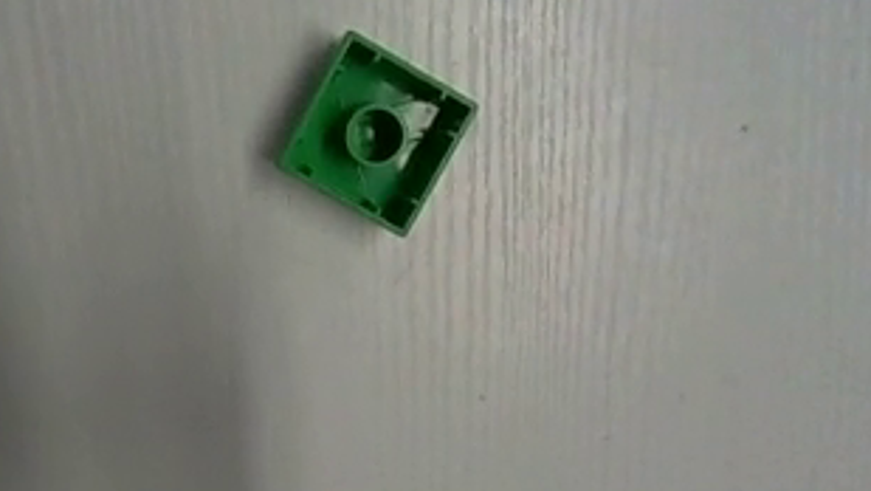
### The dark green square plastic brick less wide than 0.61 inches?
Nope.

